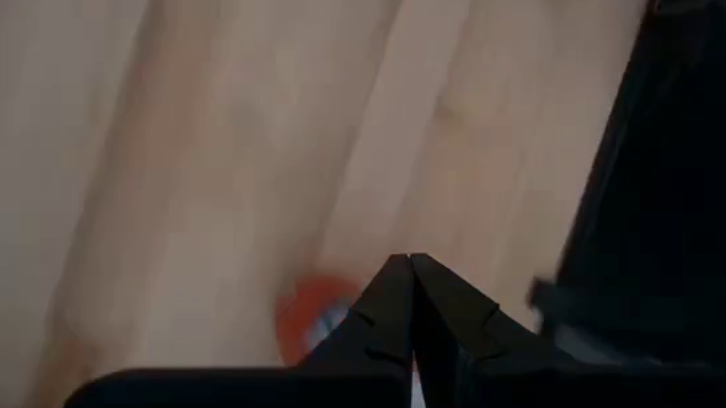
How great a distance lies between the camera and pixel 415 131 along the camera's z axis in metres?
0.301

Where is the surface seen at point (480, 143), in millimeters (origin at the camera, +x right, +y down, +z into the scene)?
(86, -44, 318)

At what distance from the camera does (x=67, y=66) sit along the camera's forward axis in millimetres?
233

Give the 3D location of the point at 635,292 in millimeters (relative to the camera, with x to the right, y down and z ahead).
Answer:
(245, 79, 385)

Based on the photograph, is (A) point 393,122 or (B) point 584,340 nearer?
(A) point 393,122

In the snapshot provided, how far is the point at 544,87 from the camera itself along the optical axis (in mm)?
329

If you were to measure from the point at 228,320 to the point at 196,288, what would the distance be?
1.17 inches

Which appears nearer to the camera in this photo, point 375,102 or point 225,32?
point 225,32

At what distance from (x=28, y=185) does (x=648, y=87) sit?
17.62 inches

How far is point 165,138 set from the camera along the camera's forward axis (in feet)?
0.829

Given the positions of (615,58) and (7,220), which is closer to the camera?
(7,220)

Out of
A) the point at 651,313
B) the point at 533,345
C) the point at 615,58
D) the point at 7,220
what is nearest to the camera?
the point at 533,345

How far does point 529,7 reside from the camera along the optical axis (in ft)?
1.035

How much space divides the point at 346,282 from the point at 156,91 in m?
0.169

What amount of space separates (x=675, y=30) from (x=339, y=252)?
0.315 m

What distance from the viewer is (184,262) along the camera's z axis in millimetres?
265

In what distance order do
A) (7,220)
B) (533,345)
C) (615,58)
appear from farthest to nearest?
(615,58) → (7,220) → (533,345)

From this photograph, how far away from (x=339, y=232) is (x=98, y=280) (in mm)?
147

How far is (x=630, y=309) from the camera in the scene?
38.6 cm

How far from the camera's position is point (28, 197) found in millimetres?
236

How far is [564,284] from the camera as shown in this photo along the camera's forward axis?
357 mm

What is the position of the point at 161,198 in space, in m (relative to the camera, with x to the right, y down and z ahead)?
(-0.119, -0.003, 0.257)

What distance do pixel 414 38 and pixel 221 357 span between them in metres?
0.247
